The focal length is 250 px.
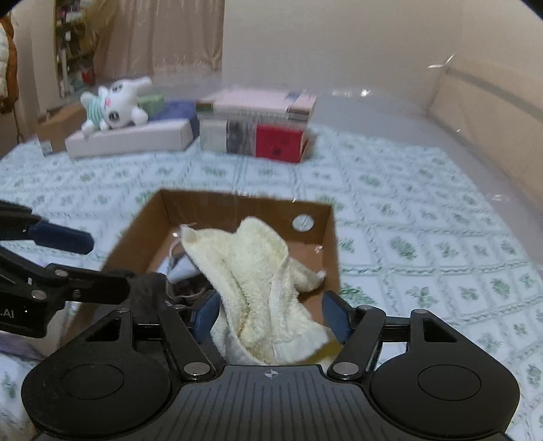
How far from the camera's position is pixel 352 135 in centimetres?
63.8

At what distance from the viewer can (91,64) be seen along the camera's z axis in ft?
4.79

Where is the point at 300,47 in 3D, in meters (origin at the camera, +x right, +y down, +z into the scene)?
(0.150, -0.941, 1.019)

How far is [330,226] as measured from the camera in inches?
10.71

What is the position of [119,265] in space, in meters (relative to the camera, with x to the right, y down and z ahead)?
(-0.150, 0.030, 0.220)

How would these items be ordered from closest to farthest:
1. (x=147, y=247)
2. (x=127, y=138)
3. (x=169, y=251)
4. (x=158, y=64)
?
(x=147, y=247) < (x=169, y=251) < (x=127, y=138) < (x=158, y=64)

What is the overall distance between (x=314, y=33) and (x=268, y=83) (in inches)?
14.50

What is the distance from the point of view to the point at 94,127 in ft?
1.54

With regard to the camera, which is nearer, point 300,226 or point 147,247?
point 147,247

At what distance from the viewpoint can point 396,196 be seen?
43.6 centimetres

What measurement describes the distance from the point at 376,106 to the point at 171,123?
0.93m

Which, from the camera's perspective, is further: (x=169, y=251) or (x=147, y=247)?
(x=169, y=251)

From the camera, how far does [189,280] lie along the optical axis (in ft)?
0.63

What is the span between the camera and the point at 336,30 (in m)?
0.94

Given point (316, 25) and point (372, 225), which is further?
point (316, 25)

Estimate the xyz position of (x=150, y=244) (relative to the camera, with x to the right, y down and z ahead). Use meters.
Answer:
(-0.142, 0.012, 0.276)

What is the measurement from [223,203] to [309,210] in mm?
100

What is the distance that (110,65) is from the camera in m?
1.54

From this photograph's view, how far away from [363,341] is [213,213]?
261 millimetres

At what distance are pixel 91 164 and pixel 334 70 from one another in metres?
1.19

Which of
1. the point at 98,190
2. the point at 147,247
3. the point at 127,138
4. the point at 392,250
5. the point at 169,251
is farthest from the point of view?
the point at 127,138

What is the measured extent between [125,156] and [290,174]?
1.237ft

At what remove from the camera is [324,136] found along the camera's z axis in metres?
0.60
